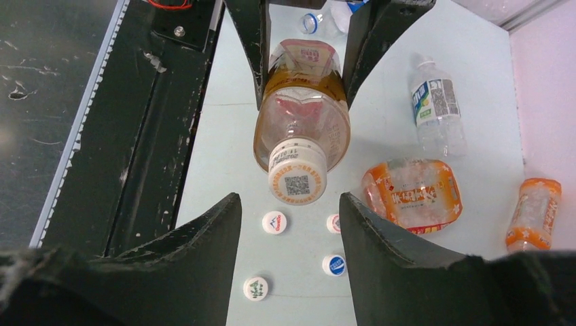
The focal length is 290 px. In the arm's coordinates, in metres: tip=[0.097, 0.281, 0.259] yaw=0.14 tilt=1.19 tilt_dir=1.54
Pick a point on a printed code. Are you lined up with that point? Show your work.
Printed code: pixel (297, 183)
Spot straight below the gripper: (289, 198)
Offset right in the image ≈ 0.001 m
Offset up in the image ≈ 0.006 m
Image right, in the arm's axes = (cos(yaw), sin(yaw)) = (cos(0.14), sin(0.14)) = (0.990, 0.140)
Image up, in the arm's axes = (-sin(yaw), cos(yaw)) = (-0.140, 0.990)
Move = offset right × image right + offset up × image up = 0.001 × (0.990, 0.140) + 0.006 × (-0.140, 0.990) = (0.000, 0.006) m
New position = tip + move = (0.097, 0.281) + (0.000, 0.006) = (0.097, 0.287) m
Length of the move = √(0.000² + 0.006²) = 0.006 m
Lined up (within 0.02 m)? 0.006 < 0.02, so yes
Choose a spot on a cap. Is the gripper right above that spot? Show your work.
Cap: pixel (255, 284)
Spot straight below the gripper: (289, 198)
Offset right in the image ≈ 0.050 m, after correcting for the viewing angle (in raw pixels, the point is left of the landing spot)
Offset up in the image ≈ -0.072 m
Image right, in the arm's axes = (cos(yaw), sin(yaw)) = (cos(0.14), sin(0.14)) = (0.990, 0.140)
Image up, in the arm's axes = (-sin(yaw), cos(yaw)) = (-0.140, 0.990)
Move = offset right × image right + offset up × image up = 0.050 × (0.990, 0.140) + (-0.072) × (-0.140, 0.990) = (0.060, -0.064) m
New position = tip + move = (0.097, 0.281) + (0.060, -0.064) = (0.157, 0.217) m
Length of the move = √(0.060² + (-0.064)²) = 0.088 m
Lined up (within 0.02 m)? 0.088 ≥ 0.02, so no
